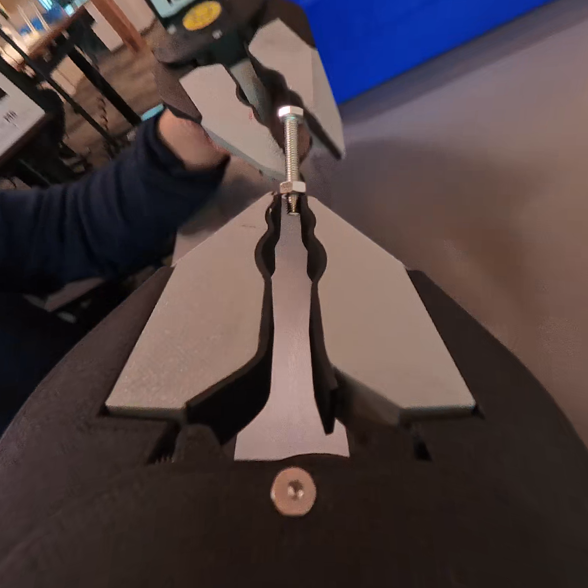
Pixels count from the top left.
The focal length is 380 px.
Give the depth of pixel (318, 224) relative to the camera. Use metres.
0.112
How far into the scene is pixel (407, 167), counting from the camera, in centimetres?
26.6
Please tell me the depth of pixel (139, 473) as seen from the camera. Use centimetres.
5.6
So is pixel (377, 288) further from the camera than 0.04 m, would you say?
yes
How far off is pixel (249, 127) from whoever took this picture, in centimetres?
16.5
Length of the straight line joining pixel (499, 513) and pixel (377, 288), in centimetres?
4.8
